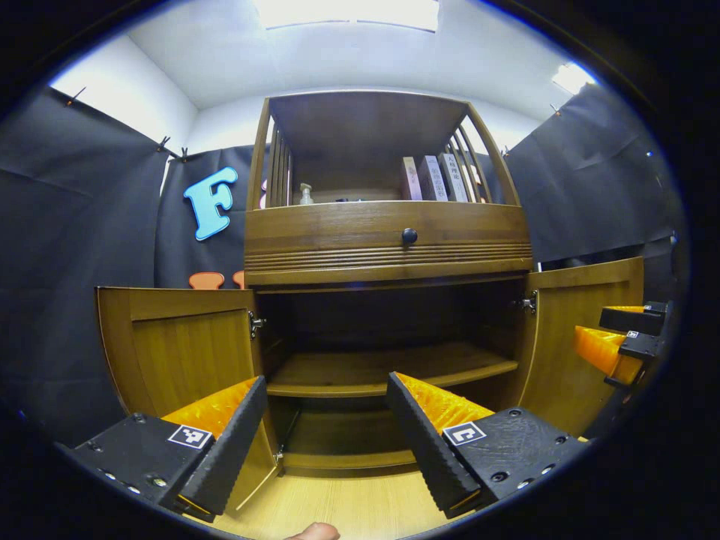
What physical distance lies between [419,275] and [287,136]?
612mm

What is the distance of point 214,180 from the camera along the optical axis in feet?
2.554

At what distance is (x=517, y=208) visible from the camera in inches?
15.48

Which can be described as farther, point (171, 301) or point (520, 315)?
point (520, 315)

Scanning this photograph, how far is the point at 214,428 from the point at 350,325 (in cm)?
60.6

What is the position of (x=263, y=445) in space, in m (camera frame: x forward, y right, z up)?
(0.313, -0.170, -0.385)

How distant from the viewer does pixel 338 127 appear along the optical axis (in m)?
0.594

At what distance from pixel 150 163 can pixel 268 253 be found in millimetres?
836

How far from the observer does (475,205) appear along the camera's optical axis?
0.386m

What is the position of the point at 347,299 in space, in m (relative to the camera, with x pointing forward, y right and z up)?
(0.662, -0.034, -0.094)

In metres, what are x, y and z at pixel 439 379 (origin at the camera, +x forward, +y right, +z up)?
(0.366, 0.146, -0.216)

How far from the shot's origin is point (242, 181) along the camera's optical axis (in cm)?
80.4

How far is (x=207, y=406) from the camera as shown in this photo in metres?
0.082

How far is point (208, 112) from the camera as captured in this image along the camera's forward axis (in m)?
1.174

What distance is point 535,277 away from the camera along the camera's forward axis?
0.353m

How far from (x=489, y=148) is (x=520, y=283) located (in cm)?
35.9

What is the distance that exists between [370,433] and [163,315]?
59.0 cm

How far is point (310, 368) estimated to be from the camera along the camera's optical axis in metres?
0.465

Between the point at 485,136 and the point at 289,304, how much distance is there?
2.413 feet

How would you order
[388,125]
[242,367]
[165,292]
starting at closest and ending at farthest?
[165,292] → [242,367] → [388,125]

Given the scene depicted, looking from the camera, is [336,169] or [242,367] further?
[336,169]

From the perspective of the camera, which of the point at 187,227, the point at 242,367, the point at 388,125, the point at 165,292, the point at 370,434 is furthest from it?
the point at 187,227

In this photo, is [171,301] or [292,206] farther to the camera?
[292,206]
